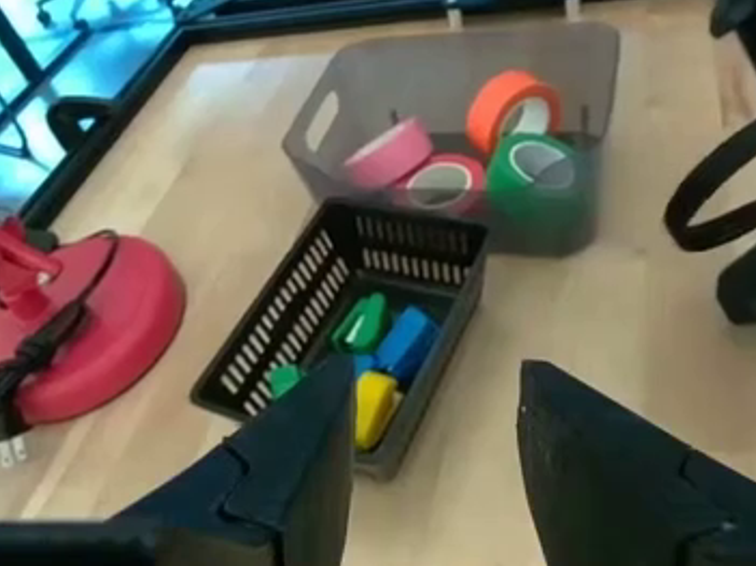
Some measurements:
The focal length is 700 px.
What lateral offset separates the grey tray near (586, 57) from the gripper's fingertips (mm)? Roughly is fine. Answer: 136 mm right.
fingertips to the grey tray near (586, 57), forward component along the gripper's pointing direction only (mm)? Roughly is fine. Answer: 392 mm.
How far should the fingers shift up or down, in the wrist frame, to be in line with the grey tray near (586, 57) (mm)? Roughly is fine. Answer: 29 mm up.
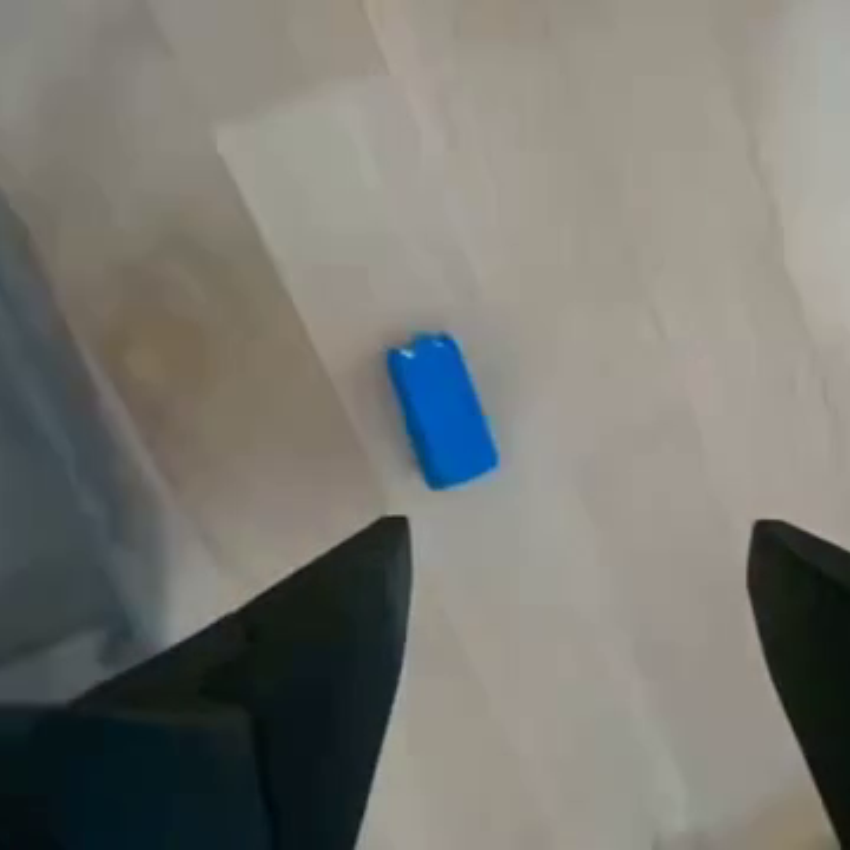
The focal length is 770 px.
What lateral offset separates the small blue block near (440, 412) from the gripper's fingertips (mm)? Roughly is fine. Answer: 30 mm left.
fingertips to the small blue block near (440, 412), forward component along the gripper's pointing direction only (mm)? Roughly is fine. Answer: 88 mm.
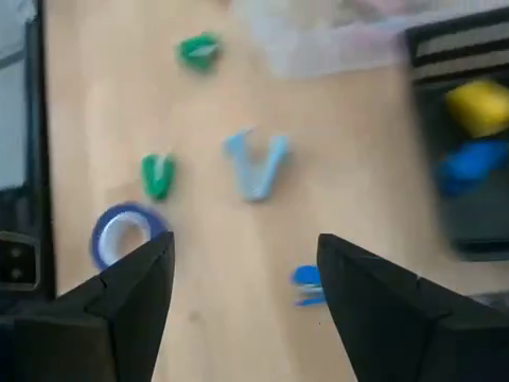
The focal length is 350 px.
What lateral offset separates the purple tape near (125, 233) from the gripper's fingertips (mm)? Roughly is fine. Answer: 90 mm left.
fingertips to the purple tape near (125, 233), forward component along the gripper's pointing direction only (mm)? Roughly is fine. Answer: 172 mm.
